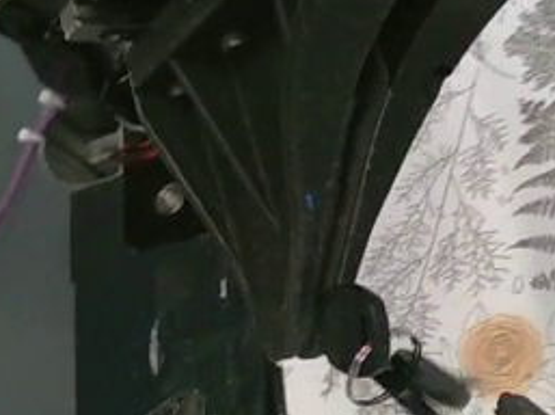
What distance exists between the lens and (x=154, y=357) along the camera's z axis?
48.2 cm

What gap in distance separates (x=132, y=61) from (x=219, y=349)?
272 mm

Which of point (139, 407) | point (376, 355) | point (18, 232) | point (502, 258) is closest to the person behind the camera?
point (376, 355)

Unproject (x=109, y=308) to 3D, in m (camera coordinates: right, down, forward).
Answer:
(-0.099, 0.060, 0.510)

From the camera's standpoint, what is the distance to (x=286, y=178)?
192 millimetres

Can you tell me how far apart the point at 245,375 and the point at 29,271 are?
0.18 m

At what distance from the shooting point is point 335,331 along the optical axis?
0.667 feet

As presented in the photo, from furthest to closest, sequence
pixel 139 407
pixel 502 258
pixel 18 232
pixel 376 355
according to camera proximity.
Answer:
1. pixel 18 232
2. pixel 139 407
3. pixel 502 258
4. pixel 376 355

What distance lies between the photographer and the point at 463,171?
44.1 cm

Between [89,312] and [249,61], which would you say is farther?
[89,312]

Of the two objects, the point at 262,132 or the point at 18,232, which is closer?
the point at 262,132

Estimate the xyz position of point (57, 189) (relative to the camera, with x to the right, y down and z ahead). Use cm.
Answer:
(-14.2, -1.0, 57.1)

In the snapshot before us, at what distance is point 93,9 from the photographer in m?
0.21

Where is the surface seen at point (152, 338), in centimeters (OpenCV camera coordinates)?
(-7.1, 7.5, 48.8)

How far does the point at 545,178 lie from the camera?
419 millimetres

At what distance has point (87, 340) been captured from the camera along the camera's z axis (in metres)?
0.51

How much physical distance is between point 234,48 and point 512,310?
249mm

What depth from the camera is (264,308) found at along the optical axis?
8.54 inches

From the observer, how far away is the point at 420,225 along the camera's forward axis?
0.44m

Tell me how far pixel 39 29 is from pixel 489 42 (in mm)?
232

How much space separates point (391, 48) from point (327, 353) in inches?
2.91

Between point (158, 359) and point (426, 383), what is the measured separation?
289 millimetres

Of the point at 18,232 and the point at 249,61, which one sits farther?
the point at 18,232
